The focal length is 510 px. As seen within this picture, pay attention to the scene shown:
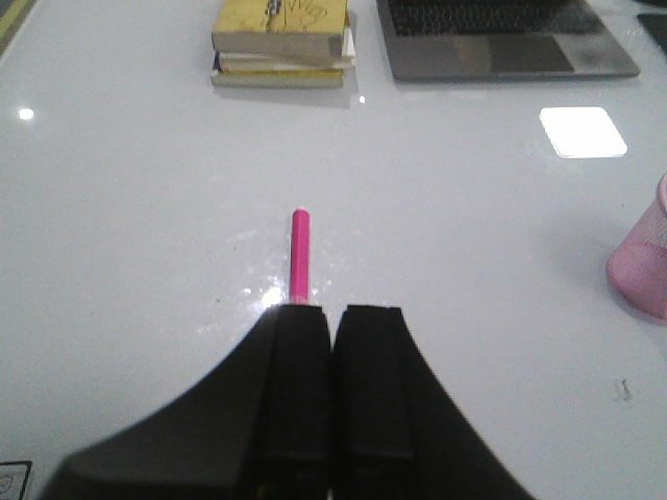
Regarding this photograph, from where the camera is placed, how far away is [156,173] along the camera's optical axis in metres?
0.510

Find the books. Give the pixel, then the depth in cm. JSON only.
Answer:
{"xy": [282, 43], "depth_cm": 56.7}

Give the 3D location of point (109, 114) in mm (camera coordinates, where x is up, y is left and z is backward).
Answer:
(124, 247, -566)

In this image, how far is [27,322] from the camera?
402 millimetres

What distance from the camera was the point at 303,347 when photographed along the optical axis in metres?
0.099

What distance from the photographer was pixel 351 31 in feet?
2.262

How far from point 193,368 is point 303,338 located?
1.002ft

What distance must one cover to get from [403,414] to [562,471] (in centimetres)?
32.4

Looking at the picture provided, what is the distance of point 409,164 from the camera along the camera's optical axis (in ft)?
1.722

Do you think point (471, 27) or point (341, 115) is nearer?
point (341, 115)

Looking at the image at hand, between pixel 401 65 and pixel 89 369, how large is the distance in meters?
0.468

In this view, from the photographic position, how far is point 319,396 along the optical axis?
0.085 meters

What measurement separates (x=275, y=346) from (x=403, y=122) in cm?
49.7

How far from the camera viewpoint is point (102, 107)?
57.2cm

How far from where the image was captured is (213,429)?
2.84 inches

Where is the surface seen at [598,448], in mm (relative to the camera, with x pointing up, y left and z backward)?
(-151, -180, -350)

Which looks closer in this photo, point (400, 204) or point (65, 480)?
point (65, 480)
